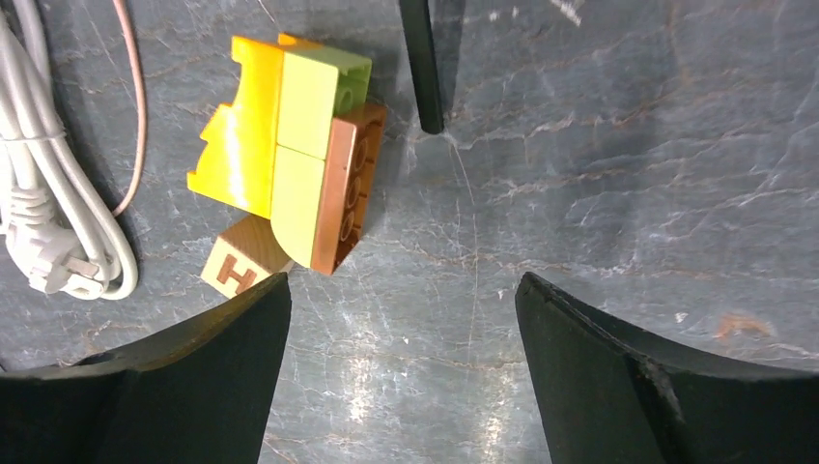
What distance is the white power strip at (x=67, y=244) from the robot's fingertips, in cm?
approx. 19 centimetres
